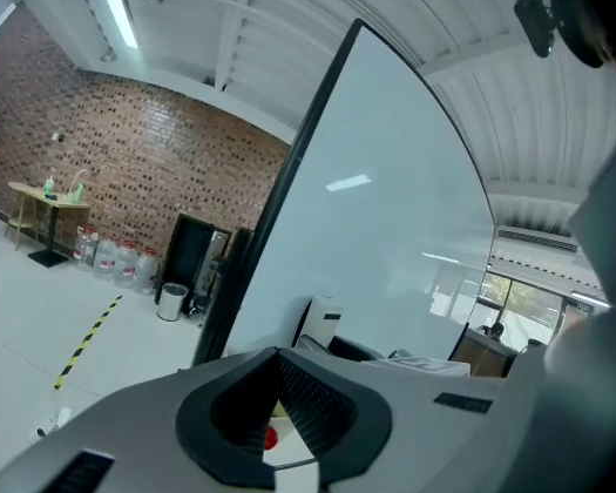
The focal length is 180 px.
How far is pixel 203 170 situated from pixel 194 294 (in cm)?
151.1

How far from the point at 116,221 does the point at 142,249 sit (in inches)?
19.36

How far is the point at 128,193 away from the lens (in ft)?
4.760

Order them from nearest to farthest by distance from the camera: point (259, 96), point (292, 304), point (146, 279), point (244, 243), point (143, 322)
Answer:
1. point (244, 243)
2. point (292, 304)
3. point (143, 322)
4. point (146, 279)
5. point (259, 96)

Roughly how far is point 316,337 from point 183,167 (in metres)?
2.387

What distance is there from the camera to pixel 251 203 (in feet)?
7.372

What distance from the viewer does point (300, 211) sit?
0.258 m

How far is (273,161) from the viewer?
2.300 metres

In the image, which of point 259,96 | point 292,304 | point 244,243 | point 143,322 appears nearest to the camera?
point 244,243

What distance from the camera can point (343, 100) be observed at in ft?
0.860

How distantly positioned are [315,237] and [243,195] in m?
2.181

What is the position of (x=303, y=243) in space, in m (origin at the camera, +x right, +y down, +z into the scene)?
(-0.007, -0.005, 0.267)

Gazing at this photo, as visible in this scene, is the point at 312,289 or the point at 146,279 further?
the point at 146,279

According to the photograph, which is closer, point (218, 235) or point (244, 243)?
point (244, 243)

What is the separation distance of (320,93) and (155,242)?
238.4 cm

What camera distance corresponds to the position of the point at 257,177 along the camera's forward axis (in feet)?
7.317

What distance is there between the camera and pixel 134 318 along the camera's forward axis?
3.714ft

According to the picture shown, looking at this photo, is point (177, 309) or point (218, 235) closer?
point (177, 309)

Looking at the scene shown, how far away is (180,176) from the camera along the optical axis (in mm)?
1748

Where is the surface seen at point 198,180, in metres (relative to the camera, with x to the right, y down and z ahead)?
(-1.307, -0.837, 1.869)

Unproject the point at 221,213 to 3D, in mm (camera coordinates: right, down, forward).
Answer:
(-1086, -437, 2070)

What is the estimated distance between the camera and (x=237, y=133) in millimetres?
1995

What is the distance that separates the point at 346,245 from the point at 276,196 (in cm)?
14.7
